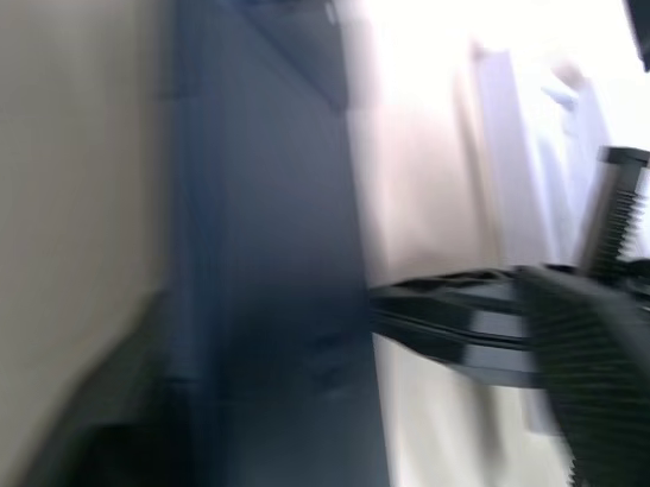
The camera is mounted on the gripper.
Prompt: What's the distance to the spot at (321,40) from the camera position? A rough figure will do.
Response: It's 145mm away.

Prompt: The spot at (412,455): more than 370mm from the lens or not?
Response: nope

Prompt: Can you tell if the spot at (389,406) is more than 66mm away from the camera?
Response: yep

Prompt: What's the range from the camera to the spot at (469,2)? A rough figure will do.
Response: The depth is 239mm.

Prompt: From the camera, how far is the spot at (610,329)? A rough figure will do.
Response: 69mm from the camera.

Prompt: Is the spot at (610,280) in excess of 200mm from the lens?
Response: nope

Prompt: Depth of the spot at (578,307) from the viewer? A rough figure will do.
Response: The spot at (578,307) sits about 78mm away.

Prompt: Length of the straight line joining the spot at (610,280) and the spot at (610,329)? A rough figure will do.
Response: Somewhere around 89mm.

